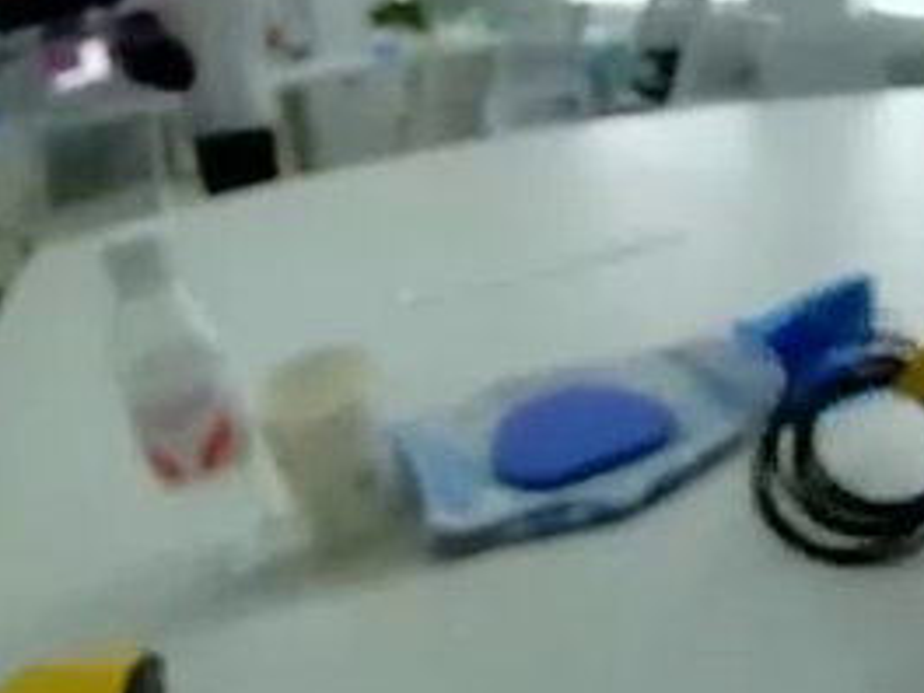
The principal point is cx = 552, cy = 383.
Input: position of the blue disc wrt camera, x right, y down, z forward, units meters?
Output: [0.009, 0.045, 0.419]
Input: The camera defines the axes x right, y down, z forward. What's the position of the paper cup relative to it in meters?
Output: [-0.106, 0.036, 0.326]
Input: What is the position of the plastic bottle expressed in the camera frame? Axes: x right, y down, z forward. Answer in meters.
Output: [-0.166, 0.015, 0.293]
